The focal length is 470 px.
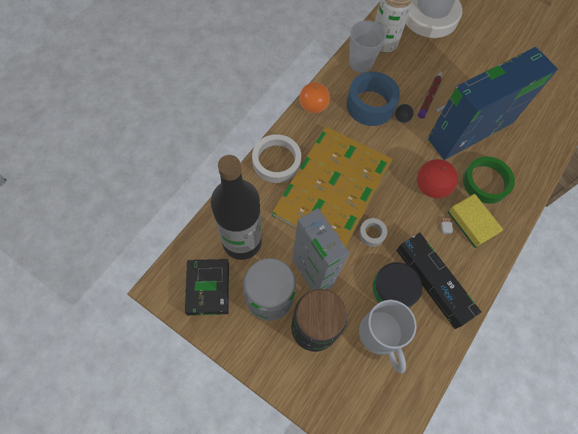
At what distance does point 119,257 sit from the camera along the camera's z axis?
1.86 metres

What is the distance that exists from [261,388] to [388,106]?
60.5 centimetres

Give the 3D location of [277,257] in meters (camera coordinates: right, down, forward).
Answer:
(-0.021, 0.076, 0.892)

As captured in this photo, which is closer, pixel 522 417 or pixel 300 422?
pixel 300 422

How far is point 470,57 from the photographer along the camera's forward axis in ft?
3.59

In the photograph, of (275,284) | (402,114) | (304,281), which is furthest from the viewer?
(402,114)

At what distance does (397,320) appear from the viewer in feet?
2.77

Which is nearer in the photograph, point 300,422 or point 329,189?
point 300,422

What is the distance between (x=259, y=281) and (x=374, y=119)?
448mm

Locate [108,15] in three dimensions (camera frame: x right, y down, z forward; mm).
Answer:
(-898, -998, 2329)

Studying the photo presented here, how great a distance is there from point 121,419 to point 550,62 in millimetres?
1643

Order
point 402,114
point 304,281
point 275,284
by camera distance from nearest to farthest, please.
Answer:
point 275,284, point 304,281, point 402,114

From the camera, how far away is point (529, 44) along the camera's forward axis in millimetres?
1117

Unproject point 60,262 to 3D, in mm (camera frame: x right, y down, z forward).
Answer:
(-896, 180, 1840)

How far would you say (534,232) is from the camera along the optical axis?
196.1cm

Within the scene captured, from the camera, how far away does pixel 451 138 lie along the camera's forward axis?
36.59 inches

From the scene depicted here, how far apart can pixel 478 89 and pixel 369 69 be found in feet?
0.96

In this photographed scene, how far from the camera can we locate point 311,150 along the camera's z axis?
3.162 feet

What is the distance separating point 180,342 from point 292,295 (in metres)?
1.10

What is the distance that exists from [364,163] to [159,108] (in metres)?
1.44

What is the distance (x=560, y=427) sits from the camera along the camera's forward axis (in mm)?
1675

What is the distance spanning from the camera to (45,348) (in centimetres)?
171.6
